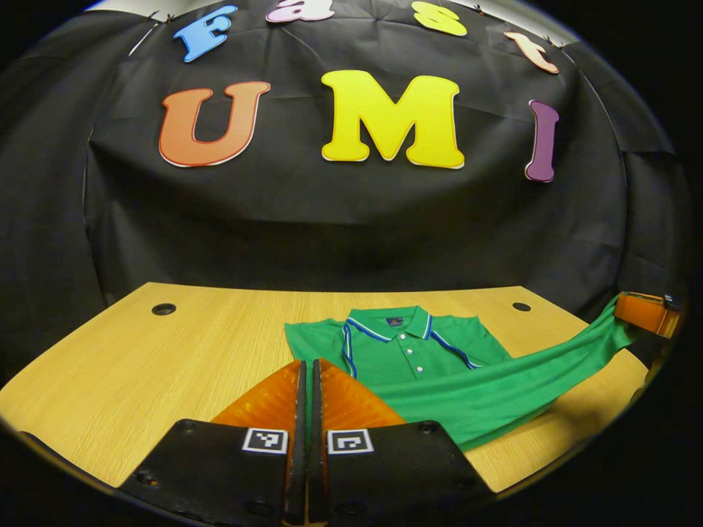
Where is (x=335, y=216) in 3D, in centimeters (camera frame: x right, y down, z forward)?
(-3.3, -11.8, 50.5)

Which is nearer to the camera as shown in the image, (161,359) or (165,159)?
(161,359)

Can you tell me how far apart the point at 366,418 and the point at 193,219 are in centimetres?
55.7

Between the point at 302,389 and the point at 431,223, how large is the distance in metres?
0.541

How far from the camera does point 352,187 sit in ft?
1.627

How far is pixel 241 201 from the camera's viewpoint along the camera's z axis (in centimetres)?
45.4

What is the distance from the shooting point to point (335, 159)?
1.528 feet

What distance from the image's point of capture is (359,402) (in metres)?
0.087

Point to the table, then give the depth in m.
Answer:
(163, 366), 0.247 m

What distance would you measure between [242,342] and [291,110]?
1.874 ft

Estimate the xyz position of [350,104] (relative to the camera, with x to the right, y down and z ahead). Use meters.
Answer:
(0.019, -0.419, 0.431)

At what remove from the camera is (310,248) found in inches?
20.57

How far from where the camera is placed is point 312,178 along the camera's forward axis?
47.4 cm

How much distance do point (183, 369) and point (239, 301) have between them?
0.246 meters

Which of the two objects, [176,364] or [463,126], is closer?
[176,364]

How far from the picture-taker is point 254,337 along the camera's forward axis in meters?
0.382

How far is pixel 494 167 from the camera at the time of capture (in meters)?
0.526

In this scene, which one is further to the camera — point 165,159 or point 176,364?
point 165,159
